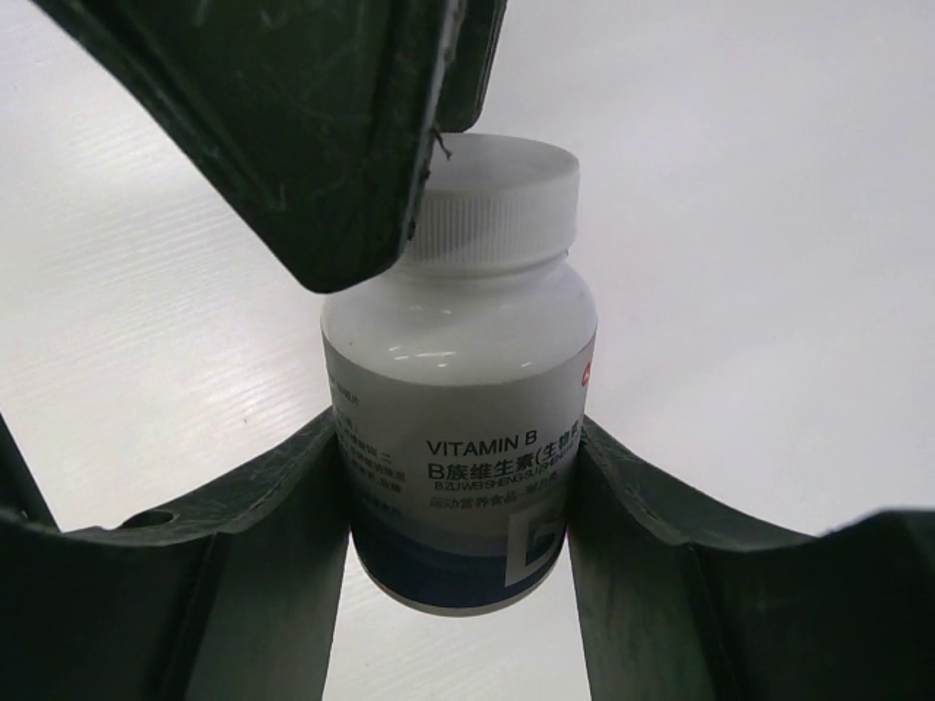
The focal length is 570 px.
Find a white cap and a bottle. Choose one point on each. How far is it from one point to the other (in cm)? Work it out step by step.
White cap: pixel (498, 211), depth: about 7.7 cm
Bottle: pixel (459, 351), depth: about 8.3 cm
Gap in the image plane: about 2.0 cm
Depth gap = 8.3 - 7.7 = 0.6 cm
Straight-line distance = sqrt(gap in the image plane^2 + depth gap^2) = sqrt(2.0^2 + 0.6^2) = 2.1 cm
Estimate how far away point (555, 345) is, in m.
0.09
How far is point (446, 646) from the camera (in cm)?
34.8
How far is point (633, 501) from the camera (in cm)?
8.5
